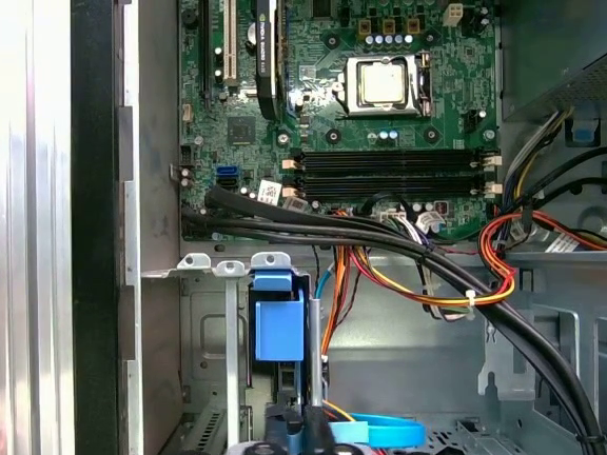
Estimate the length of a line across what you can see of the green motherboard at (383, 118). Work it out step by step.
Real size ≈ 24.4 cm
Edges: (181, 118), (495, 118)
Apparent size = 495 - 181 = 314 px
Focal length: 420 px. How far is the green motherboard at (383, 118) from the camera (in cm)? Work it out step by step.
Distance from the camera = focal length · real size / apparent size = 420 · 24.4 / 314 = 32.6 cm
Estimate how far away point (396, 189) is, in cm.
31.4
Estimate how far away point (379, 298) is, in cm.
34.1
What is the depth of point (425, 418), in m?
0.34
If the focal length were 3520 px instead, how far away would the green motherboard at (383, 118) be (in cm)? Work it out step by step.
Distance from the camera = focal length · real size / apparent size = 3520 · 24.4 / 314 = 273.5 cm
